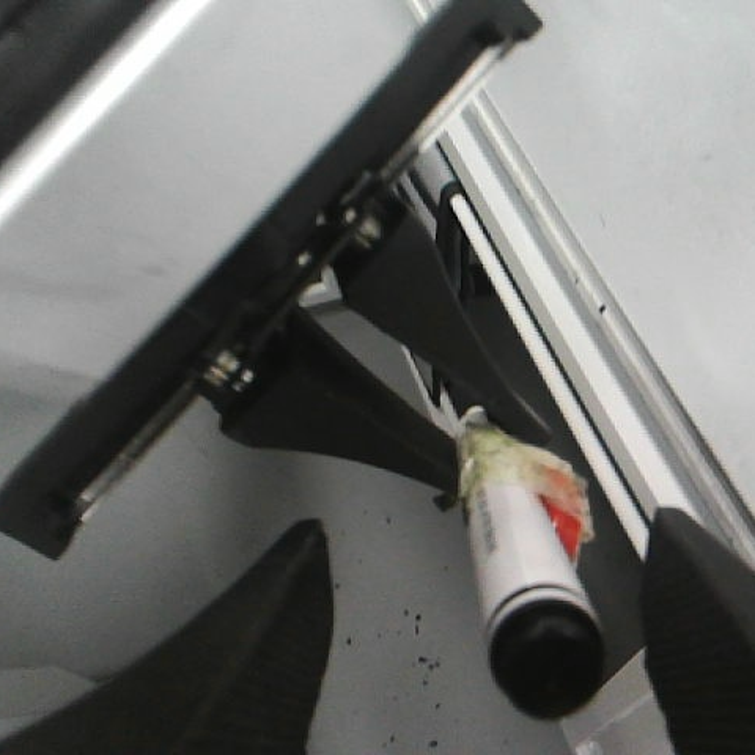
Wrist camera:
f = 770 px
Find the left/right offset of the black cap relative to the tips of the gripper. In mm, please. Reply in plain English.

The horizontal offset in the image from the tool tip to the black cap is 6 mm right.

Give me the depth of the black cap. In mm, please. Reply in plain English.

Relative to the camera, the black cap sits at a depth of 96 mm.

